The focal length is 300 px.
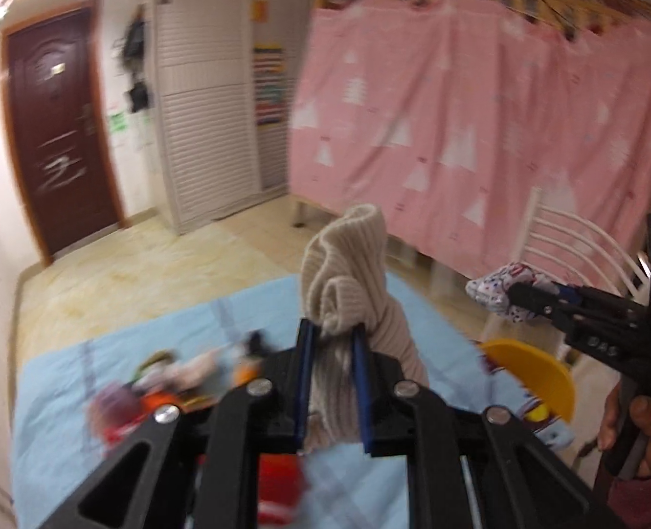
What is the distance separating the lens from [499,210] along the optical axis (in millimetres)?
1157

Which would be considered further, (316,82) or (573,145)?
(316,82)

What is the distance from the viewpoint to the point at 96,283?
5.191 feet

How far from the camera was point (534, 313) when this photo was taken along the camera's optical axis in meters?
0.184

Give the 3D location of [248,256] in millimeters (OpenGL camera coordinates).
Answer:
(-484, 47, -1851)

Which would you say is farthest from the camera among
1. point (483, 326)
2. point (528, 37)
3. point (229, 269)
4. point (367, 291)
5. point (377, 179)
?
point (229, 269)

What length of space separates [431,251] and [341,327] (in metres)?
1.398

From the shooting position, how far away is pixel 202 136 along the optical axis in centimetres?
188.1

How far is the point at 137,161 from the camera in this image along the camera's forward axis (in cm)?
207.8

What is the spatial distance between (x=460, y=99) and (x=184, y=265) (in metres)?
1.815

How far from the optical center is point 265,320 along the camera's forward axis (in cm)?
36.5

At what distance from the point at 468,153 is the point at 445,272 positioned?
23.00 inches

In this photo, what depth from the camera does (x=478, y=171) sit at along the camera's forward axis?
117.5 cm

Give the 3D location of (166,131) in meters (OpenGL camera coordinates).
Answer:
(-1.061, 0.879, -1.662)

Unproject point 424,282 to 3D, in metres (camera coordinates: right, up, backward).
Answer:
(0.540, -0.098, -1.582)

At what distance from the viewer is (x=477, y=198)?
3.944ft

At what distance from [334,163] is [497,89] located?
99.6 cm

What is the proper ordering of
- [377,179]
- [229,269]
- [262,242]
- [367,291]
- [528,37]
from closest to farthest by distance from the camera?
[367,291] → [528,37] → [377,179] → [229,269] → [262,242]

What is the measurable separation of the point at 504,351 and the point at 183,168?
2.119 m

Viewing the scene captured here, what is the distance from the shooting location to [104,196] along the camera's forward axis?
78.37 inches

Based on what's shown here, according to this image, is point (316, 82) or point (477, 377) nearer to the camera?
point (477, 377)

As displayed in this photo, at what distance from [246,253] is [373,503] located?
1.808 meters
